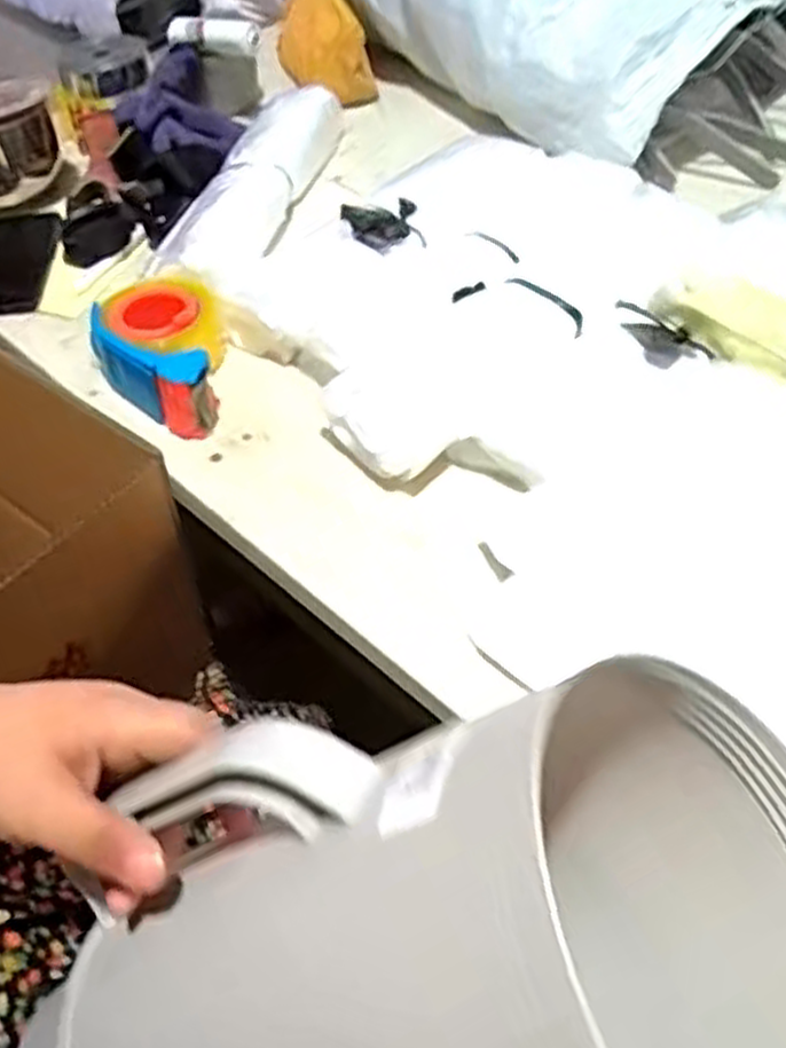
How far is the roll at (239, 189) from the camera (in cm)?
91.5
